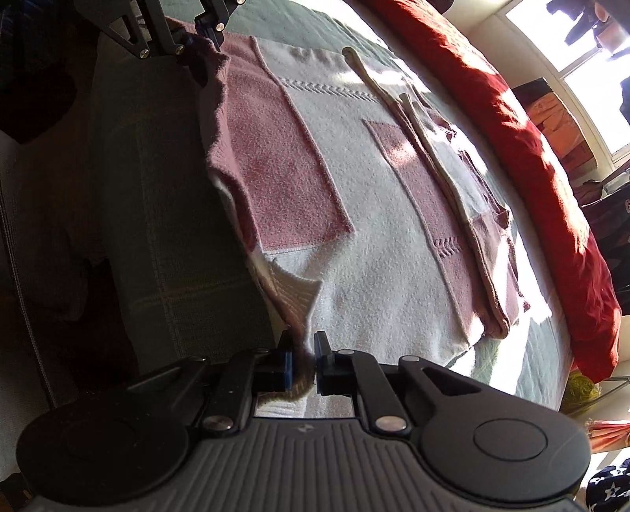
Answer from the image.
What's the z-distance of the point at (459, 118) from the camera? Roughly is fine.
About 57 centimeters
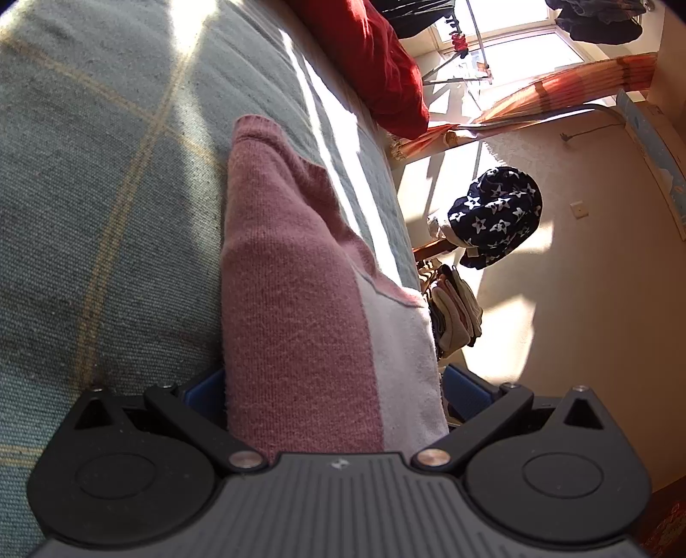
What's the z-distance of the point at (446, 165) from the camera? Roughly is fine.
About 176 centimeters
